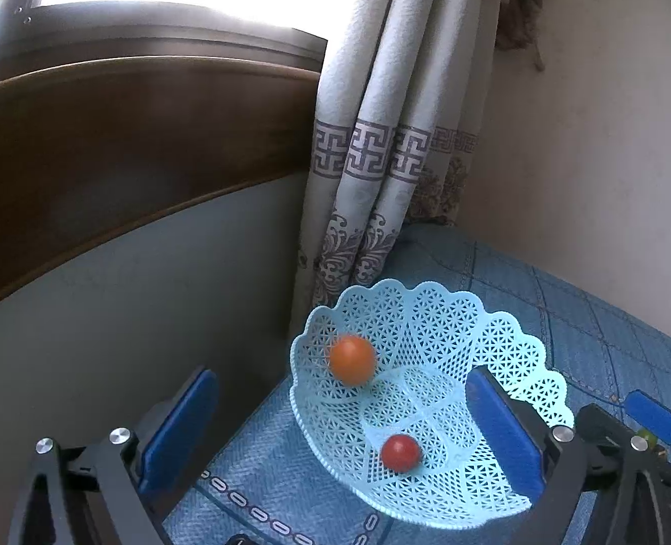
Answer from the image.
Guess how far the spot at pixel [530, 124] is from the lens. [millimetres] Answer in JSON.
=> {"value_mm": 852}
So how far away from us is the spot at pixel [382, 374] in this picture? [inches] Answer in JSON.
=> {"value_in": 10.0}
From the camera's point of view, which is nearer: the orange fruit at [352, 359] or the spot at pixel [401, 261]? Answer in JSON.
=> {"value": "orange fruit at [352, 359]"}
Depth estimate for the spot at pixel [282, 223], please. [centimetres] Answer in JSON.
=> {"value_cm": 33.1}
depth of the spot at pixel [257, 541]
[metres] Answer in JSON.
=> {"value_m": 0.126}
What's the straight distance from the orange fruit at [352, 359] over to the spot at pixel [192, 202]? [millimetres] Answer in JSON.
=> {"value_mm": 168}
